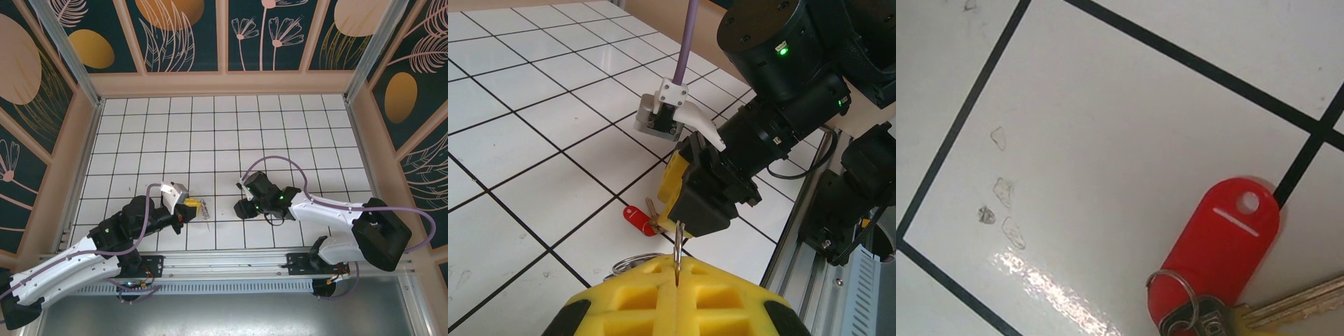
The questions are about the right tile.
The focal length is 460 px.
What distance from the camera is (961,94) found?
15.6 cm

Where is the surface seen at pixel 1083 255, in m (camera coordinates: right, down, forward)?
(-0.011, 0.026, 0.138)

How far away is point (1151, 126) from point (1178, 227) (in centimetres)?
3.0

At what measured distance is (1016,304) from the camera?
0.144 meters

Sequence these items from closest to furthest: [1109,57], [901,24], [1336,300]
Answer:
[1336,300] < [1109,57] < [901,24]

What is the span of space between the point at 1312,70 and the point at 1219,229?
1.96 inches

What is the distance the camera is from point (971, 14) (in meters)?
0.157

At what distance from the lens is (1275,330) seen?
12.0 cm

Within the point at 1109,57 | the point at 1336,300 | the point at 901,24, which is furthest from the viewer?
the point at 901,24

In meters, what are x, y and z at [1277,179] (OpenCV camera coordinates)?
(0.043, 0.003, 0.123)

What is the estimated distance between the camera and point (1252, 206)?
12.3cm

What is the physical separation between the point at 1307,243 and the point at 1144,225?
0.148ft

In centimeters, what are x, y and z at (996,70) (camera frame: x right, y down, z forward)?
(-4.0, -3.2, 15.3)

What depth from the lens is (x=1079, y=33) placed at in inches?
5.70

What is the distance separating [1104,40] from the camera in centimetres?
14.2

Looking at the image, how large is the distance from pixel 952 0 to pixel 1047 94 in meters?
0.050

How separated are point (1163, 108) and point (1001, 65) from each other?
2.22 inches

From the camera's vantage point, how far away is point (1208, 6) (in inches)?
5.23

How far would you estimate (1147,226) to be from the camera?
0.133 meters

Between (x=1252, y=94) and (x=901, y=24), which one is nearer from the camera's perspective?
(x=1252, y=94)

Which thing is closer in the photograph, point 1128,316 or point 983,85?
point 1128,316

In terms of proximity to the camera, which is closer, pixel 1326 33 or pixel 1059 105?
pixel 1326 33
